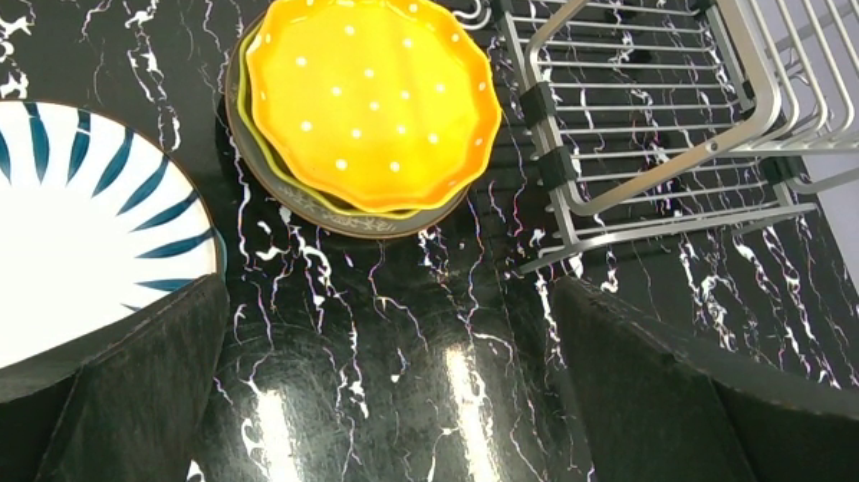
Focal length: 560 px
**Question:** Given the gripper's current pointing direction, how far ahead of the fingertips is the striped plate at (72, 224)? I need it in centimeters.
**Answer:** 12.7

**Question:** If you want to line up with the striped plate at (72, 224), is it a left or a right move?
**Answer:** left

